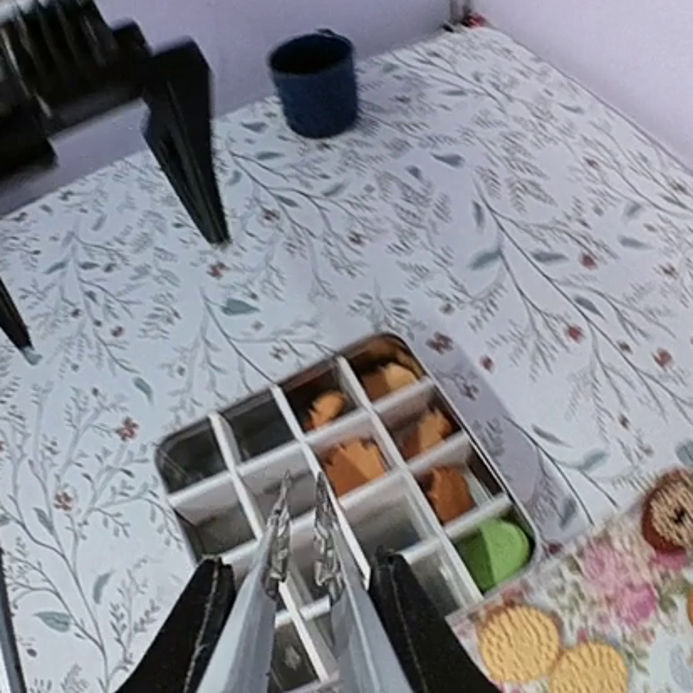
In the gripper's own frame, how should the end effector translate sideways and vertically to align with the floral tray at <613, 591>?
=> 7.6 inches right, 7.9 inches down
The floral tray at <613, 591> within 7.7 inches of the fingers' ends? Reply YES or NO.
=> NO
